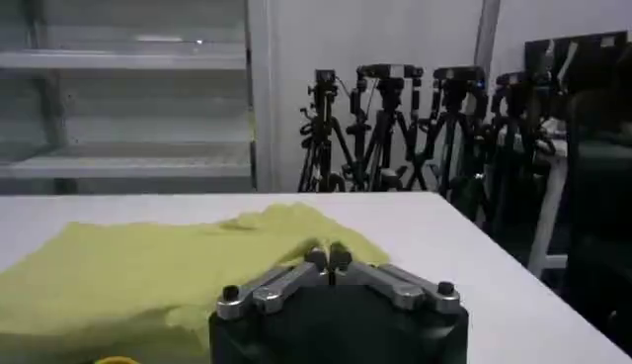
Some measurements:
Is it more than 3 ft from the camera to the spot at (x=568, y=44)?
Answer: Yes.
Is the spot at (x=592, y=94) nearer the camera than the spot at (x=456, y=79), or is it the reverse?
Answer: The spot at (x=592, y=94).
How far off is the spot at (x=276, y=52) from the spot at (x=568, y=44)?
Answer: Roughly 4.2 ft.
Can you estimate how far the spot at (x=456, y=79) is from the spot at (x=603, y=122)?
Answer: Roughly 2.2 ft.
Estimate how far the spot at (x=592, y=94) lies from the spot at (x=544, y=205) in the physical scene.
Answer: Roughly 2.5 ft.
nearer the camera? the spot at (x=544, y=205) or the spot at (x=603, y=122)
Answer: The spot at (x=603, y=122).
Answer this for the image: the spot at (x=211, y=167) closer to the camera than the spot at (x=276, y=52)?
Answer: Yes.
